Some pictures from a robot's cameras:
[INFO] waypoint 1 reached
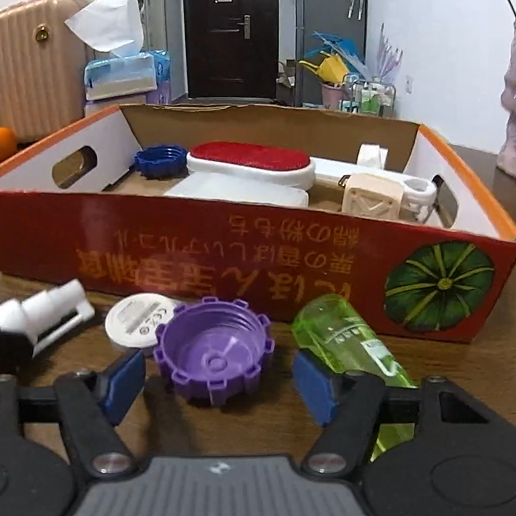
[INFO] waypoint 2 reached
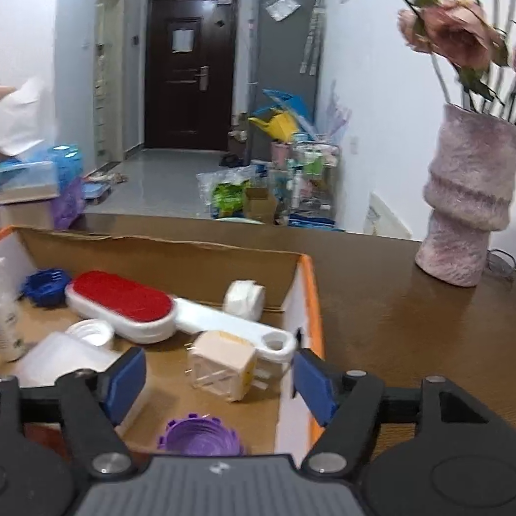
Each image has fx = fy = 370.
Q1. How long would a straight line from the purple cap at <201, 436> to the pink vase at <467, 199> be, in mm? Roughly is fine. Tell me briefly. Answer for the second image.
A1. Around 410 millimeters, point to point.

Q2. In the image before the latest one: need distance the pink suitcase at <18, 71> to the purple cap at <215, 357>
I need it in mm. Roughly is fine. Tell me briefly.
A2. Estimated: 520 millimeters.

